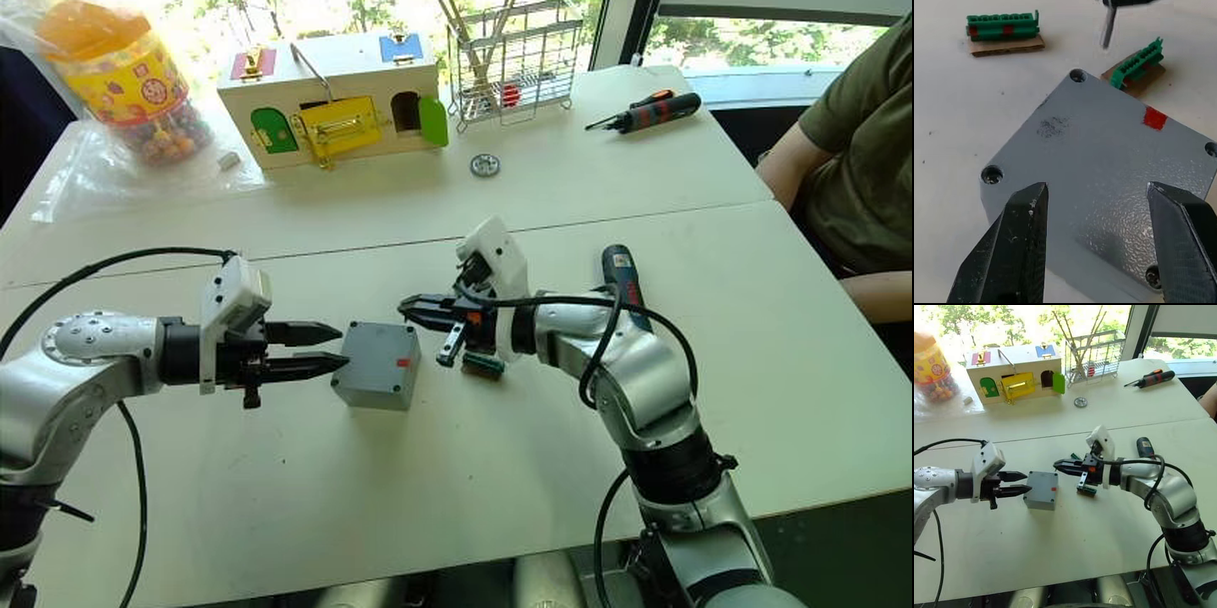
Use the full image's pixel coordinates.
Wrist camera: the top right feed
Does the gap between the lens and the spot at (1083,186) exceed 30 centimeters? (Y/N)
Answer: N
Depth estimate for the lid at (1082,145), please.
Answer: 13.4 centimeters
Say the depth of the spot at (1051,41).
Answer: 24.6 centimeters
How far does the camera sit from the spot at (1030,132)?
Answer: 13.4 centimeters
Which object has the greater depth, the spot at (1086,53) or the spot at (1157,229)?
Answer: The spot at (1086,53)
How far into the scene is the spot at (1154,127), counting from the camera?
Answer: 14.3 centimeters
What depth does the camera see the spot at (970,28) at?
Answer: 22.2 centimeters
